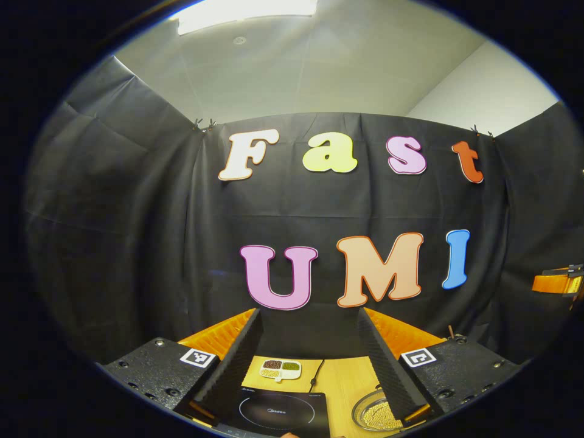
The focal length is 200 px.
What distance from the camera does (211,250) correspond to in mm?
729

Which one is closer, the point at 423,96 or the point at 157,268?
the point at 157,268

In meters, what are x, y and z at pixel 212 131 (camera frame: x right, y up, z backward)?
(-0.430, 0.519, -0.865)

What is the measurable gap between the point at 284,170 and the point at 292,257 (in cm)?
36.8

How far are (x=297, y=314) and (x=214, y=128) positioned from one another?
1055 mm

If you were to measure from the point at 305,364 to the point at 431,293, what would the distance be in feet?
2.004

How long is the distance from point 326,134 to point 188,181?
2.107 feet

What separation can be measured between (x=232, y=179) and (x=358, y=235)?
1.795ft

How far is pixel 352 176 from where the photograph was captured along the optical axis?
2.211ft

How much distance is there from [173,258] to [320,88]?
201.3 cm

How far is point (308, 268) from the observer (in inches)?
25.67

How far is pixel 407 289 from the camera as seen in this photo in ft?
1.917

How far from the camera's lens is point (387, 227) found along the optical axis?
62.8 cm

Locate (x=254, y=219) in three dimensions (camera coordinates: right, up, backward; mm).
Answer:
(-139, -1, -713)

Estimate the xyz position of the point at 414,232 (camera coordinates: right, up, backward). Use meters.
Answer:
(0.447, -0.054, -0.609)

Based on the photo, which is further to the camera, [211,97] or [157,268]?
[211,97]

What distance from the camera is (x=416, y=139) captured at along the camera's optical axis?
2.179ft

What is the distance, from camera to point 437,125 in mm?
658

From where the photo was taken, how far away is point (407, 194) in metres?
0.631

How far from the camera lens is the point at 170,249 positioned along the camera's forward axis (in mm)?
683
